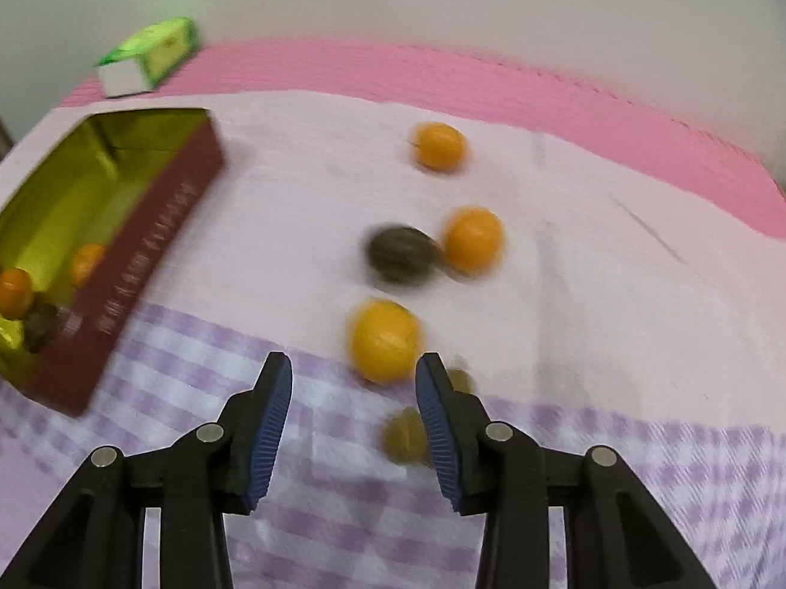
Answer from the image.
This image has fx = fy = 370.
Which is it for the gold tray @ [77, 198] to reach the dark wrinkled fruit @ [402, 255]: farther from the camera, or closer to it?
[a] farther
[b] closer
=> [b] closer
Is the width of the dark wrinkled fruit @ [402, 255] over 1.9 cm?
[a] Yes
[b] No
=> [a] Yes
To get to the dark wrinkled fruit @ [402, 255] in this view, which way must the gold tray @ [77, 198] slide, left or right?
[a] left
[b] right
=> [b] right
